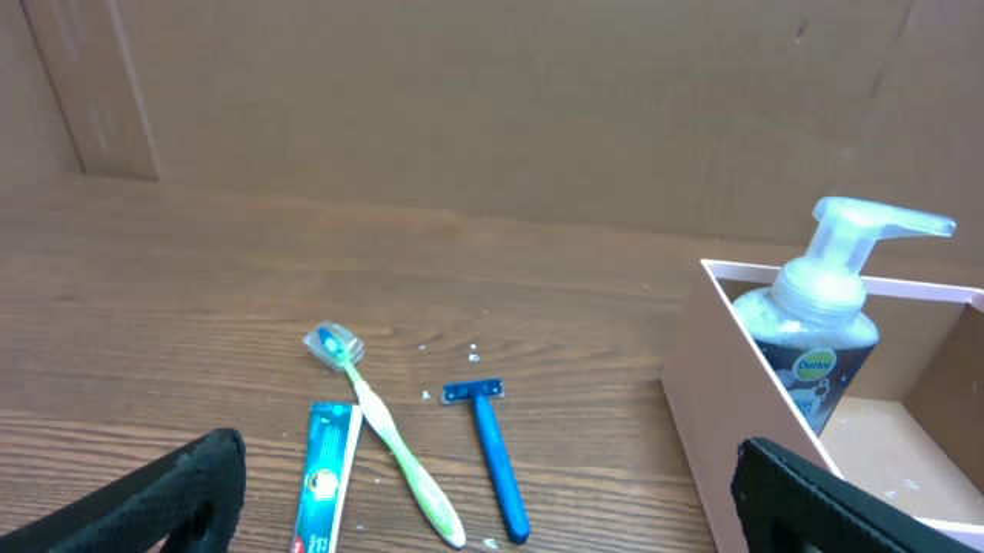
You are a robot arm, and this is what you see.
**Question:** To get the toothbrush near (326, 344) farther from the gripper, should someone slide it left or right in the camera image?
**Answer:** left

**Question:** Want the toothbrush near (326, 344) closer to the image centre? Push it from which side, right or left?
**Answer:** left

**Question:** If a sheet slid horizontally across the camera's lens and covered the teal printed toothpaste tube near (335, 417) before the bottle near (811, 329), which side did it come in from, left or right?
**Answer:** left

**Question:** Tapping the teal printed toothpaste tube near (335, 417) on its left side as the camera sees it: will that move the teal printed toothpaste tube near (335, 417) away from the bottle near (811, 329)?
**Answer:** no

